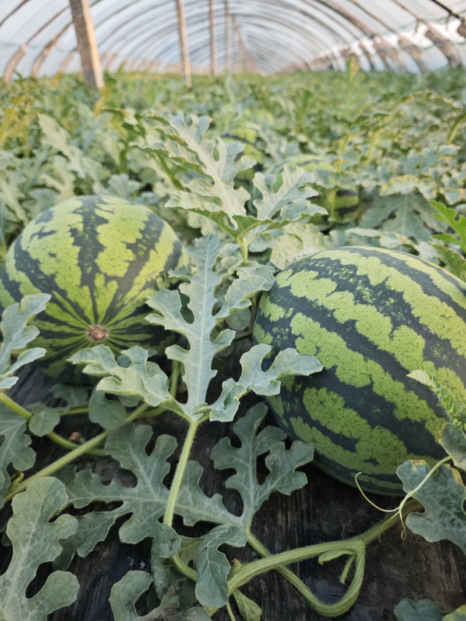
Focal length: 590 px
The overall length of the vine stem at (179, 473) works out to 7.2 cm.
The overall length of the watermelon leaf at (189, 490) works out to 17.6 cm.
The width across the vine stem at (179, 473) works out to 0.6 cm.
